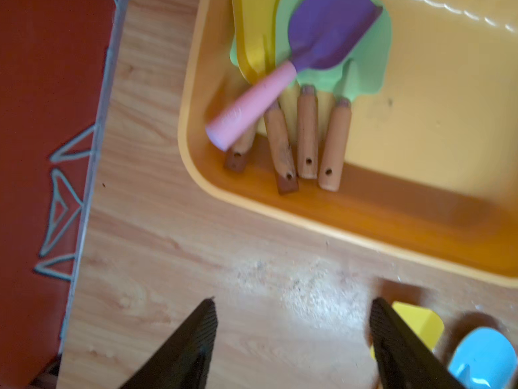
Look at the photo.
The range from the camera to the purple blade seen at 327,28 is 22.0 centimetres.
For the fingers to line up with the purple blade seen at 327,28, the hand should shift 3.6 centimetres to the right.
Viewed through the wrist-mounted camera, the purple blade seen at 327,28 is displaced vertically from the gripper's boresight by 11.6 centimetres up.
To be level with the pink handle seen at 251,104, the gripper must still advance 14.6 centimetres.
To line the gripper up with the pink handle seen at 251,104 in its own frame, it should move 3.6 centimetres to the left and 5.6 centimetres up.
